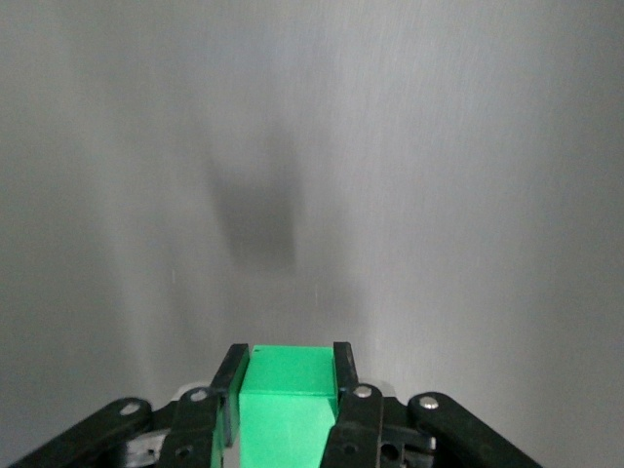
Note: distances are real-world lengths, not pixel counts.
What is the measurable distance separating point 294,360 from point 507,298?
0.500ft

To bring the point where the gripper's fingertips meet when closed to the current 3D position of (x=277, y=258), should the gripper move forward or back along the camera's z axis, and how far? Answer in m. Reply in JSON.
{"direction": "forward", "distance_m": 0.067}

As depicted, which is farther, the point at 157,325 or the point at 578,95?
the point at 157,325

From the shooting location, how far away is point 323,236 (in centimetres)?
22.7

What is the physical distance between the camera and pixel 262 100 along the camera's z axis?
0.684 ft

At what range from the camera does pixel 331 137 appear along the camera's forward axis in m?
0.213

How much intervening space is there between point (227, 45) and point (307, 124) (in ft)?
0.195

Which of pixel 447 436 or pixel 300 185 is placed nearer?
pixel 447 436

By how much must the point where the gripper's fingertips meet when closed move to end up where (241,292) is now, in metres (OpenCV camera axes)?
(-0.036, -0.029, 0.072)

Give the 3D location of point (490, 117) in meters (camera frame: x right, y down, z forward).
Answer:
(0.097, -0.067, 0.208)

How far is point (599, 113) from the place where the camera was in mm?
206

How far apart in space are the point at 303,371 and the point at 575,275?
187mm

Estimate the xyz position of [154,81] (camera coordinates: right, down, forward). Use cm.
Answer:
(-8.8, -8.6, 20.7)

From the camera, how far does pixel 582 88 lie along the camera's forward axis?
20.3cm

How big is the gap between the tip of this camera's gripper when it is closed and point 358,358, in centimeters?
9.2

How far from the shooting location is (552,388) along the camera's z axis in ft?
0.813

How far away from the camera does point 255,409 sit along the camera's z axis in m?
0.132

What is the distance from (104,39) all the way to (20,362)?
21.5 cm

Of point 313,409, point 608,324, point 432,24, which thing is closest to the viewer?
point 313,409

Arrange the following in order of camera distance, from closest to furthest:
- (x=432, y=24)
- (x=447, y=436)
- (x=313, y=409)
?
(x=447, y=436)
(x=313, y=409)
(x=432, y=24)

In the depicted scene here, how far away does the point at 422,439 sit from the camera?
10.3cm

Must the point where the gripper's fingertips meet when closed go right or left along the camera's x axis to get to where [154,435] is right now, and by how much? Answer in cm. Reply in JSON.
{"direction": "left", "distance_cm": 3.5}

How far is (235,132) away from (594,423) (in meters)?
0.301

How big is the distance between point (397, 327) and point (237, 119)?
0.158m

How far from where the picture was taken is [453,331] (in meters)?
0.240

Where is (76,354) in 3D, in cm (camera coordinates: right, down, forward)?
(-15.9, 7.8, 25.0)

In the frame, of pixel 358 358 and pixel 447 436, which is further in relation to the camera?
pixel 358 358
